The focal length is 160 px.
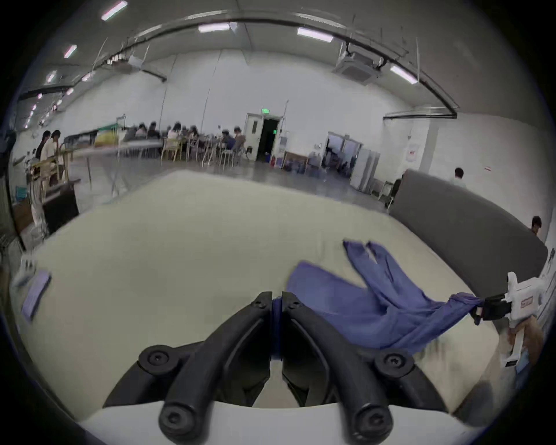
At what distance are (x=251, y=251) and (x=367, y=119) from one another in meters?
8.47

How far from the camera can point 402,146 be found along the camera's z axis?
248.13 inches

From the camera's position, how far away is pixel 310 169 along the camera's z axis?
20.675 feet

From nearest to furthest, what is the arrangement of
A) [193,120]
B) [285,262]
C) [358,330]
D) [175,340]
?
[175,340]
[358,330]
[285,262]
[193,120]

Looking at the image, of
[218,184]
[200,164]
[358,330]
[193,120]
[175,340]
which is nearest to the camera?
[175,340]

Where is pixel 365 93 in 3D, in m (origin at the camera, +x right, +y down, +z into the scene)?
(4.051, -5.992, 5.323)

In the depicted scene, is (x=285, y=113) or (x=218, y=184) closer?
(x=218, y=184)

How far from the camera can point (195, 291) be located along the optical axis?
0.28 metres

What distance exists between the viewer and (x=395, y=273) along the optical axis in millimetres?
461

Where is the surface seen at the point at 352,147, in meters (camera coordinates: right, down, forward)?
(3.654, -3.723, 7.021)

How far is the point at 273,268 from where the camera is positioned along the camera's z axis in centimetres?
40.1

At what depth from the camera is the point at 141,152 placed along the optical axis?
4.25m

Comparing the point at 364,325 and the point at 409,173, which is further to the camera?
the point at 409,173

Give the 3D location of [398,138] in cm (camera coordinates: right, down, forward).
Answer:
(609.9, -430.3, 617.1)

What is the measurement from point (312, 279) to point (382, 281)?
0.794 ft

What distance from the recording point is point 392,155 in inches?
258.59

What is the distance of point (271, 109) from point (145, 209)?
282.85 inches

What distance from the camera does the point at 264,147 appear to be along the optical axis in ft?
22.44

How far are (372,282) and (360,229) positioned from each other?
0.44 m

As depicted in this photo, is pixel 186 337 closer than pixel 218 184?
Yes

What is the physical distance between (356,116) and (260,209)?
25.990 feet

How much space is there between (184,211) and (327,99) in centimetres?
777.1

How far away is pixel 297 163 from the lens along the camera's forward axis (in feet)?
20.80
